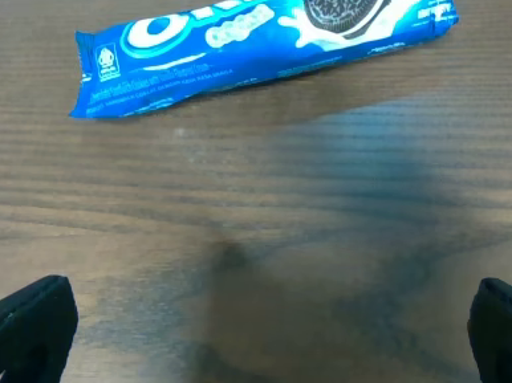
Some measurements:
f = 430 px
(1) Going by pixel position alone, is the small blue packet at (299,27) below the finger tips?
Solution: no
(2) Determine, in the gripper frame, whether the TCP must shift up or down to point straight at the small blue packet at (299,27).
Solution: up
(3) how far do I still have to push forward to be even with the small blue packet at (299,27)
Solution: 0.126 m
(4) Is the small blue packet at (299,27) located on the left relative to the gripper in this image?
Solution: no
